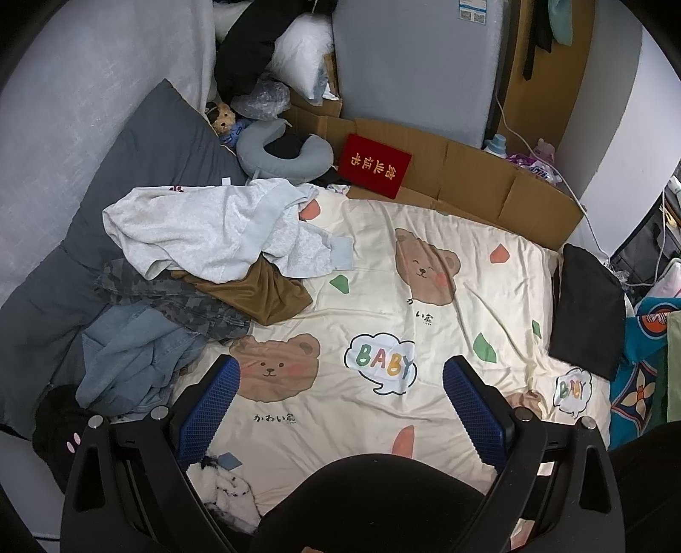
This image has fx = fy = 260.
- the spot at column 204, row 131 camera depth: 0.566 m
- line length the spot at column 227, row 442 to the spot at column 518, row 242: 0.933 m
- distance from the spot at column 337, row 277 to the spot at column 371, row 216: 0.217 m
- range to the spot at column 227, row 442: 0.477 m
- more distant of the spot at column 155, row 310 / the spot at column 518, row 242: the spot at column 518, row 242
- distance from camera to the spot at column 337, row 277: 0.656 m
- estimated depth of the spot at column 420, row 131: 0.630 m
